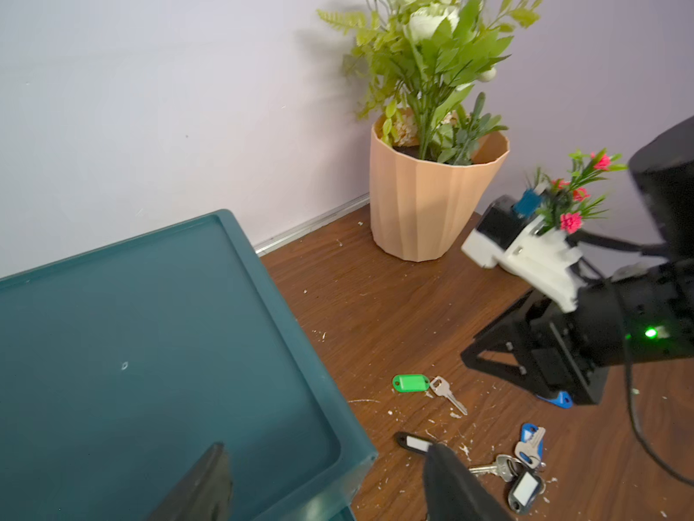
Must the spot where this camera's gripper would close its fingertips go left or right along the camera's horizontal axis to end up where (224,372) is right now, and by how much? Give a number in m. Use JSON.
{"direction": "left", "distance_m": 0.057}

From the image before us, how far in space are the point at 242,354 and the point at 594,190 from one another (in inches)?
21.20

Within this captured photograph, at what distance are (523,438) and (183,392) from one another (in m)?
0.384

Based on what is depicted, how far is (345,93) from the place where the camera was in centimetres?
47.7

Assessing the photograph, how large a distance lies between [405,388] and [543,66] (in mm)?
518

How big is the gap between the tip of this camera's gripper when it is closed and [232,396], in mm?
69

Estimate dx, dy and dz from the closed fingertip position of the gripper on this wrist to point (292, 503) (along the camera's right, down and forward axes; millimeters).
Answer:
(-15, 35, 20)

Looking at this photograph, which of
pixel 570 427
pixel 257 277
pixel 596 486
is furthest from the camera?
pixel 570 427

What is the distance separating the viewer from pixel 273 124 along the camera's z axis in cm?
42.6

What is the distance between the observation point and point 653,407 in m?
0.391

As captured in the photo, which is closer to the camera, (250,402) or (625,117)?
(250,402)

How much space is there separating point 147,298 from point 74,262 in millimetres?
62

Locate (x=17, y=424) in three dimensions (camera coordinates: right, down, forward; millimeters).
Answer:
(-153, 71, 118)

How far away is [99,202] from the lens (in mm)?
330

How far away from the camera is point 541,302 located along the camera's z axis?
0.778ft

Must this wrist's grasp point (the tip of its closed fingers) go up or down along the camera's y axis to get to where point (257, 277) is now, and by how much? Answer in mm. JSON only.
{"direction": "up", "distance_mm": 46}

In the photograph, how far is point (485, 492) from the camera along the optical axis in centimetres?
7.1

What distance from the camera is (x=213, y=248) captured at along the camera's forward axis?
0.665 ft

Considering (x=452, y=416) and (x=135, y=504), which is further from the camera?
(x=452, y=416)

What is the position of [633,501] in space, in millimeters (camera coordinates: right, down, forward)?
(304, 239, 315)

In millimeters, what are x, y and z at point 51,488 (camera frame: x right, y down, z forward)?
(-123, 88, 105)

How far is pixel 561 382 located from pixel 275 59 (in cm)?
43.4

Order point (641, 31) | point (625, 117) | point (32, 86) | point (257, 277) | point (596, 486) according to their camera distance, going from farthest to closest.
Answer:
1. point (625, 117)
2. point (641, 31)
3. point (596, 486)
4. point (32, 86)
5. point (257, 277)

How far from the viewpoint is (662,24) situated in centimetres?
42.0

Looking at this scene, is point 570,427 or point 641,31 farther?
point 641,31

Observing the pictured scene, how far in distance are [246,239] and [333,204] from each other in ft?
1.311

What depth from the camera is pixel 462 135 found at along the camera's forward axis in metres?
0.451
